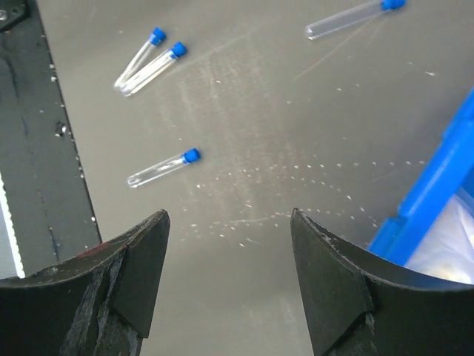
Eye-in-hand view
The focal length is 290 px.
From the camera's view, which side of the gripper is the blue-capped test tube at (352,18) not on, right or left?
A. left B. right
A.
After turning this image 90 degrees to the left, is the blue-capped test tube in the bottom or top half?
A. top B. bottom
A.
If the blue bin at (446,177) were pushed directly away from the centre of the photo, which way would it move in the image, left or right?
A. right B. left
A.
